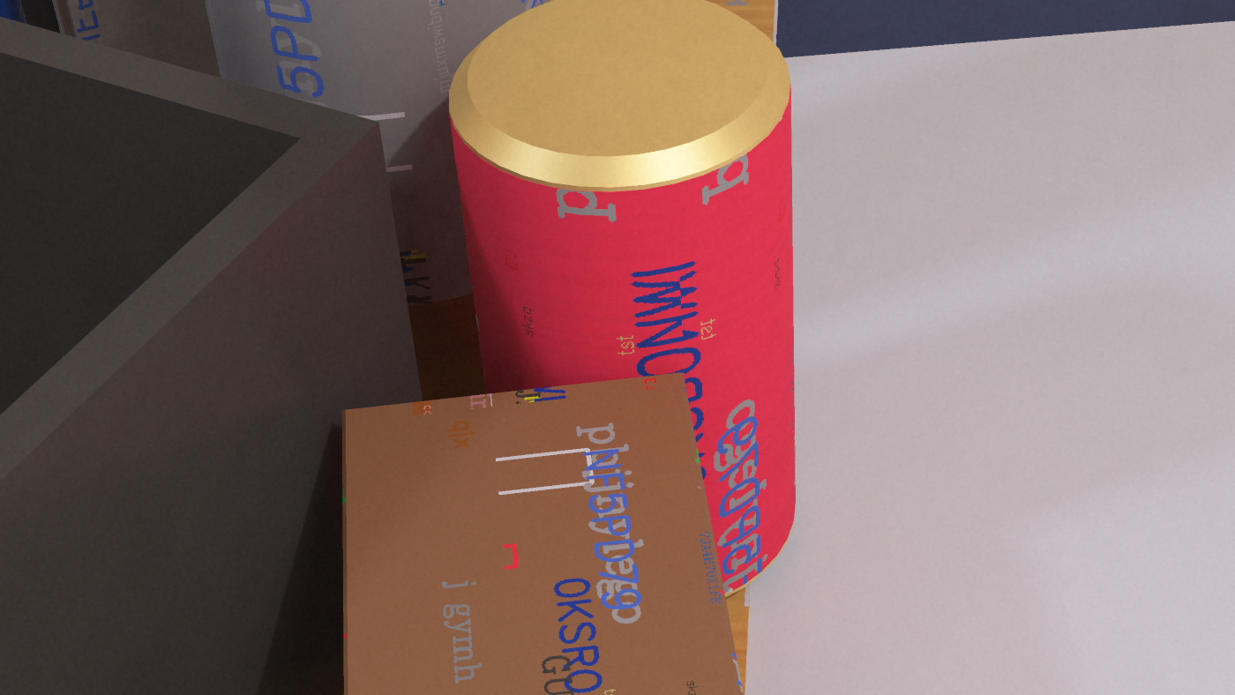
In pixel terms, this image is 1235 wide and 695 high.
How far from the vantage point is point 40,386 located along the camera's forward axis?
365mm

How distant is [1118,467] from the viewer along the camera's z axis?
1.671 feet

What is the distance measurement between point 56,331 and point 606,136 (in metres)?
0.158

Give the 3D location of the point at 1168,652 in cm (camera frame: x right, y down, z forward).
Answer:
(11.6, 6.4, 46.6)

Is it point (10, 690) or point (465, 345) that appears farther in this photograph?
point (465, 345)

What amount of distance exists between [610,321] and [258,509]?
7.6 centimetres

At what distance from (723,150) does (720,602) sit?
8.4 cm

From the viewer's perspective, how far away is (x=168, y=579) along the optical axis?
39.8 cm

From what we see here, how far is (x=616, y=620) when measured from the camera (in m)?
0.381

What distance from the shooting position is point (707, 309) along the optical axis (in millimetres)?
424

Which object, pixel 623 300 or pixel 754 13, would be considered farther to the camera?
pixel 754 13

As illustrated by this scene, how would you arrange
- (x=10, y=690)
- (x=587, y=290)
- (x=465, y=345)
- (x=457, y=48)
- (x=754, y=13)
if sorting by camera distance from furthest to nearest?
(x=754, y=13) > (x=465, y=345) > (x=457, y=48) > (x=587, y=290) > (x=10, y=690)

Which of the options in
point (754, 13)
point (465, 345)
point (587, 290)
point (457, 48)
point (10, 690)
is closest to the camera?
point (10, 690)

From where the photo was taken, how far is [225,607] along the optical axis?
0.418 meters

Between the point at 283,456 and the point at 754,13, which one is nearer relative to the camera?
the point at 283,456

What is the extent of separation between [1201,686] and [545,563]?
0.502 feet

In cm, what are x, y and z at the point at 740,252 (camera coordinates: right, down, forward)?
(2.3, -1.8, 42.1)

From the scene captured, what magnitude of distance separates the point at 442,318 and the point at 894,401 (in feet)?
0.364

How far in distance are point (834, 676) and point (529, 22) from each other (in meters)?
0.151

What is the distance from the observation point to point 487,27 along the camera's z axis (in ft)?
1.533

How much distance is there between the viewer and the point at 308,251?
40.9 centimetres

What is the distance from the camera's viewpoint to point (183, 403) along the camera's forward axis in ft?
1.270

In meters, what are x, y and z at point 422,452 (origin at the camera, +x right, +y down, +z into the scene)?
(-0.037, 0.020, 0.416)
